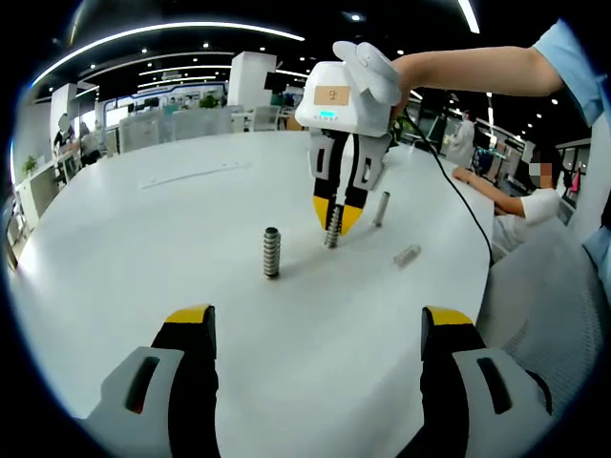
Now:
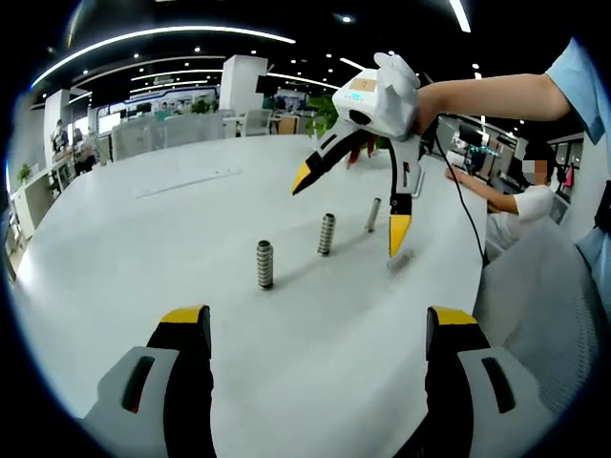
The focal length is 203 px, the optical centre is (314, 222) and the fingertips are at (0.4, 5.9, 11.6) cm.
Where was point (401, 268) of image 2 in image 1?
[408, 263]
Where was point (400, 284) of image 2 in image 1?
[405, 280]
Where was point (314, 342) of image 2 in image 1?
[318, 334]
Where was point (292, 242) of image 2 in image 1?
[299, 234]
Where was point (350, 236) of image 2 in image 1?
[358, 229]
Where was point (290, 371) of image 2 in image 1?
[293, 364]
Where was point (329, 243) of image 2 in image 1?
[337, 236]
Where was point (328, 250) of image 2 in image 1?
[335, 243]
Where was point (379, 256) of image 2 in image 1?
[386, 250]
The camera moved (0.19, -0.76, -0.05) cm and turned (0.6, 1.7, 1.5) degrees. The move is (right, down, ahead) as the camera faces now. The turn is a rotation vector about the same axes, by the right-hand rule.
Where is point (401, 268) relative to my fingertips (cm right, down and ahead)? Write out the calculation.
In image 1: (408, 263)
Lens distortion: small
With the camera's turn undone = (408, 263) rotated by (-0.6, -1.7, -1.5) degrees = (402, 262)
Parallax in y = 262 - 268 = -6 px, too small to triangulate
Depth ≈ 25.4 cm
Right of the camera ≈ 12.0 cm
Down from the camera ≈ 6.3 cm
Offset = (right, down, depth) - fingertips = (12.0, 6.3, 25.4) - (0.4, 5.9, 11.6) = (11.6, 0.4, 13.8) cm
Between the fingers? no
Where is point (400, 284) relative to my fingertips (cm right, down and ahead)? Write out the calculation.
In image 1: (405, 280)
Lens distortion: small
With the camera's turn undone = (405, 280) rotated by (-0.6, -1.7, -1.5) degrees = (400, 279)
Parallax in y = 279 - 284 = -5 px, too small to triangulate
Depth ≈ 22.9 cm
Right of the camera ≈ 10.8 cm
Down from the camera ≈ 7.8 cm
Offset = (right, down, depth) - fingertips = (10.8, 7.8, 22.9) - (0.4, 5.9, 11.6) = (10.4, 1.9, 11.3) cm
Between the fingers? no
